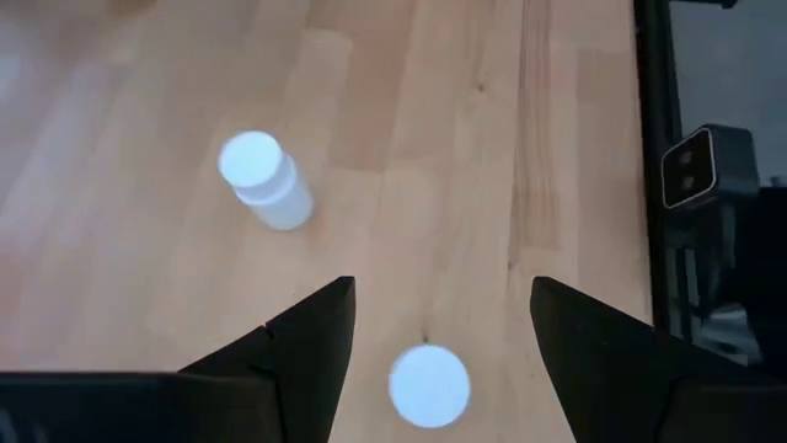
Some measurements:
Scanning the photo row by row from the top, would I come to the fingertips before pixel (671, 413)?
Yes.
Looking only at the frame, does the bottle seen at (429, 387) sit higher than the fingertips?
No.
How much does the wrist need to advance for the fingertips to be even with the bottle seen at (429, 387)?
It's 47 mm.
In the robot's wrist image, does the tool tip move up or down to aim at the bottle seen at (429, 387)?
The gripper should go down.
